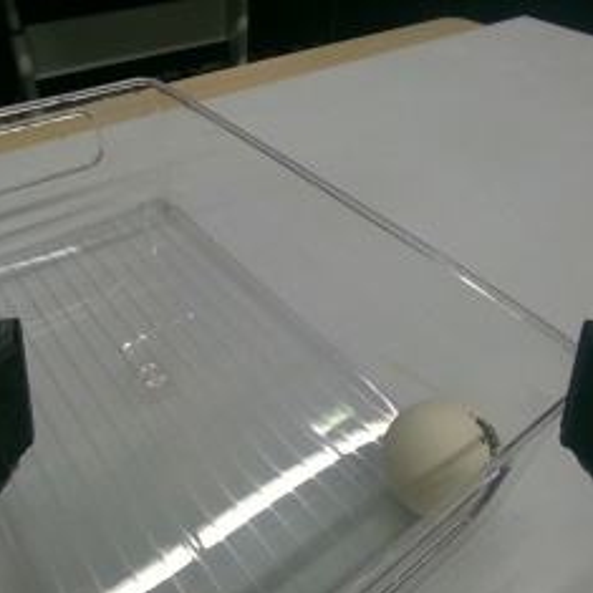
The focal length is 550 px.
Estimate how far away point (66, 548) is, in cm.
19.0
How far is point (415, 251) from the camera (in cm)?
19.3
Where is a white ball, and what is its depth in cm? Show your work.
Pixel: (437, 455)
Endpoints: (389, 484), (473, 416)
Apparent size = √((473 − 389)² + (484 − 416)²) = 108 px
Actual size ≈ 3.6 cm
Depth = focal length × actual size / apparent size = 550 × 3.6 / 108 = 18.3 cm
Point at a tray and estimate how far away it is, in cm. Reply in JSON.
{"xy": [129, 341], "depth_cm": 26.0}
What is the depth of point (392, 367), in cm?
25.5
